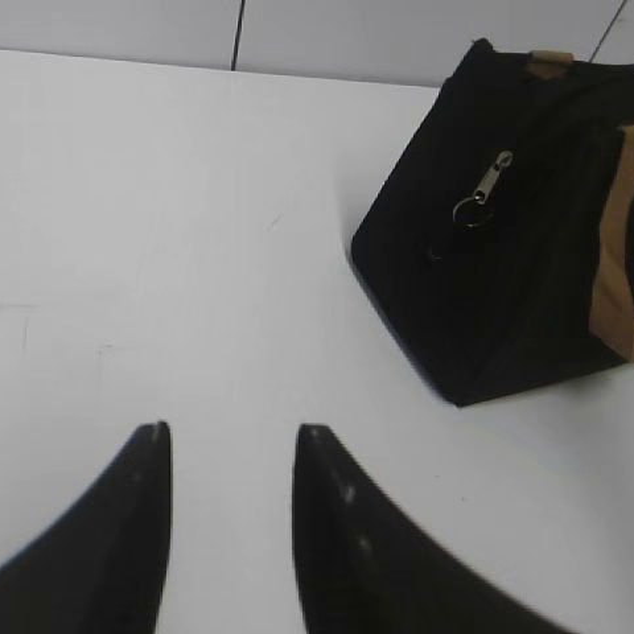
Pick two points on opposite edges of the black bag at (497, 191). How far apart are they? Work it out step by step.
Physical span ≈ 19.0 cm
Opposite edges: (497, 53), (497, 395)
Apparent span = 395 - 53 = 342 px
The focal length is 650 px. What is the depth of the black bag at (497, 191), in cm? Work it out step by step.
Depth = focal length * physical span / apparent span = 650 * 19.0 / 342 = 36.1 cm
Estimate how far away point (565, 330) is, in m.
0.354
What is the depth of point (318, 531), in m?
0.095
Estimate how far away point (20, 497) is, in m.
0.322
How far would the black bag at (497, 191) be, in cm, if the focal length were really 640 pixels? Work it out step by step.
Depth = focal length * physical span / apparent span = 640 * 19.0 / 342 = 35.6 cm
